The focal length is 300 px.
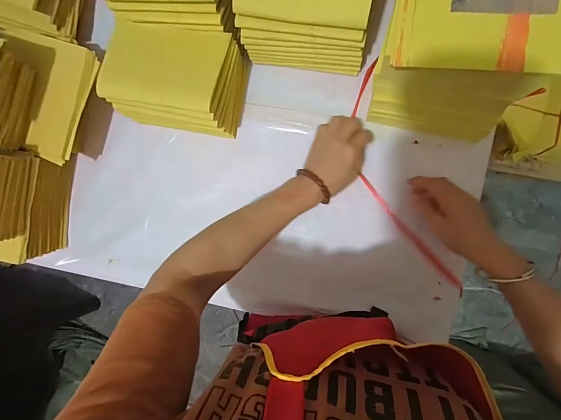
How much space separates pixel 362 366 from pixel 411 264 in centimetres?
24.7

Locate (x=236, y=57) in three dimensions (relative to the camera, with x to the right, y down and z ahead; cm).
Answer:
(-6.0, -21.0, 42.9)

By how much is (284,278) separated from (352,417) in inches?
11.49

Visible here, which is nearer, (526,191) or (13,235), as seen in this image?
(13,235)

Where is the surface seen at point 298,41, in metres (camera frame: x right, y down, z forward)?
(0.024, -0.218, 0.401)

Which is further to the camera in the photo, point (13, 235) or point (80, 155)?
point (80, 155)

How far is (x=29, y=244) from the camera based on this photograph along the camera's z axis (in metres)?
0.482

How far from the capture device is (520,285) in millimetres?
319

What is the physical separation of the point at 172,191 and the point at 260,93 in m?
0.222

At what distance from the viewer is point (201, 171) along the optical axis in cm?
52.3

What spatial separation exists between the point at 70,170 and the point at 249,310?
1.254 ft

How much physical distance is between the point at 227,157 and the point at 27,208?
0.308 m

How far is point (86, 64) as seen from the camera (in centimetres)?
45.2

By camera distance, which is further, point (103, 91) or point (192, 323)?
point (103, 91)

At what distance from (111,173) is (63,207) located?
0.323ft

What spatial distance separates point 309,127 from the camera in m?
0.459

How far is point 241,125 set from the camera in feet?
1.609

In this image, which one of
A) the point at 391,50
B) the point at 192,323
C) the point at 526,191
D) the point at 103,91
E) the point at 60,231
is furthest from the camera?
the point at 526,191

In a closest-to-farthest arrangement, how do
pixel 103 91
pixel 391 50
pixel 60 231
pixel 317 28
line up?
pixel 391 50, pixel 317 28, pixel 103 91, pixel 60 231

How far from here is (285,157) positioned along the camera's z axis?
488 millimetres

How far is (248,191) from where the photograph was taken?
523mm

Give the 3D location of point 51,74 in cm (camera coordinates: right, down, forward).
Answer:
(-32.7, -19.4, 45.2)

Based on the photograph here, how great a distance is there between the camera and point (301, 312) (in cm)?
47.8
